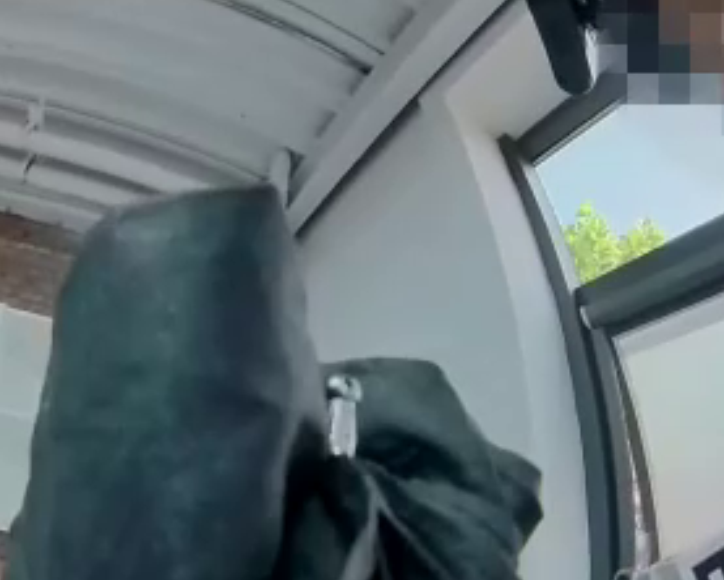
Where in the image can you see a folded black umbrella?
(202, 547)

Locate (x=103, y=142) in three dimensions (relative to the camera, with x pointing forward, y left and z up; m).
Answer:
(1.505, 1.014, 0.715)

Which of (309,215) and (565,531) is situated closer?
(565,531)

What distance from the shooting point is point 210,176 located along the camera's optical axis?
174.0cm

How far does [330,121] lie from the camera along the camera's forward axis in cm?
164.0

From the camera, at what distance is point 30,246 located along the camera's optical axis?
1.25 m

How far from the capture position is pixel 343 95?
1573 millimetres

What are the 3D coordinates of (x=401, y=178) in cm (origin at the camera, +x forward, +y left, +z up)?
(135.0, -12.8, 34.5)

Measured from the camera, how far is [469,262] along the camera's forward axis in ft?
3.24

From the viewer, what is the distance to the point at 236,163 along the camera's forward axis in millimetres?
1715

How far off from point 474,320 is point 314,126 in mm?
1102

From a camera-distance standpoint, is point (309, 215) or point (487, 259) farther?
point (309, 215)

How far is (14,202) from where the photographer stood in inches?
49.38

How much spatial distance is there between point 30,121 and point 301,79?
37.60 inches

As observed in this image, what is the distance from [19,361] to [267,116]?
1.31 m

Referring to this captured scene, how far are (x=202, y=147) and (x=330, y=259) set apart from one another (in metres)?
0.73

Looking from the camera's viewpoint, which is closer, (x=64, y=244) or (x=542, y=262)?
(x=542, y=262)

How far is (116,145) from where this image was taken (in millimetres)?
1536
